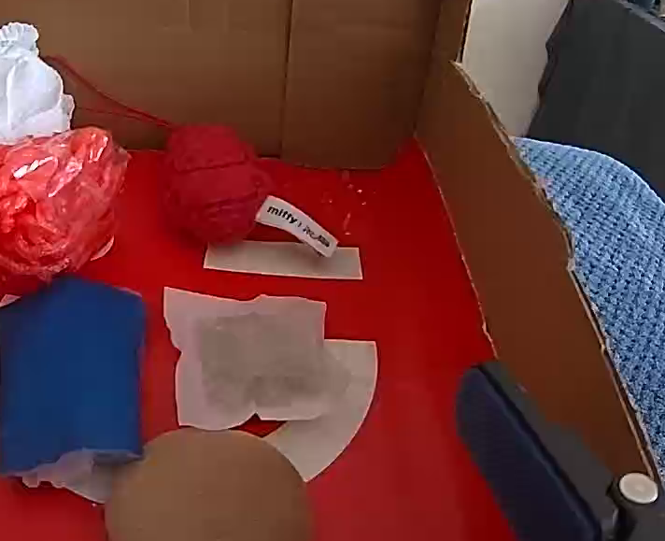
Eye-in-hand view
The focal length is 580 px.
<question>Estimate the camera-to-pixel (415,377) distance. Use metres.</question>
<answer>0.194</answer>
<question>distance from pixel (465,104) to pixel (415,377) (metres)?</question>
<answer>0.105</answer>
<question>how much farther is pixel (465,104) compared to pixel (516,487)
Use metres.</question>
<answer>0.124</answer>
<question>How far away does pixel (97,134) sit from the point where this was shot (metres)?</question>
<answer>0.190</answer>
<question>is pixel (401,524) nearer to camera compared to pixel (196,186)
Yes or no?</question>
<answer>yes</answer>
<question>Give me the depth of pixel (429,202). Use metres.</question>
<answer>0.248</answer>
